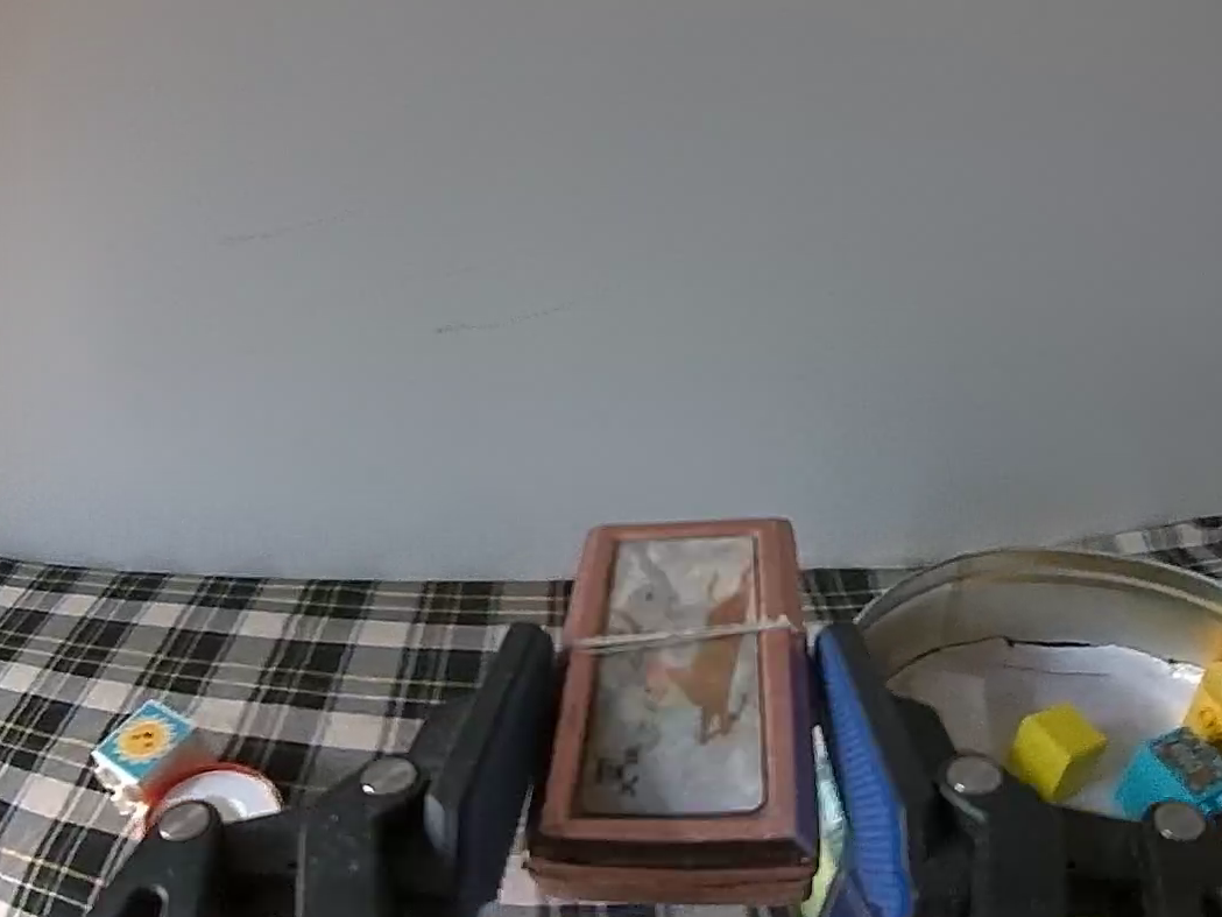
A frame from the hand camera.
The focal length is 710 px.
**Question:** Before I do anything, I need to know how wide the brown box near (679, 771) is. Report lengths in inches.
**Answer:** 1.5 inches

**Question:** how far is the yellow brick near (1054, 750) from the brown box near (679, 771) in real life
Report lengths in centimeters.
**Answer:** 20.4 centimeters

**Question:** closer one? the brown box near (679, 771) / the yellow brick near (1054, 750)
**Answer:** the brown box

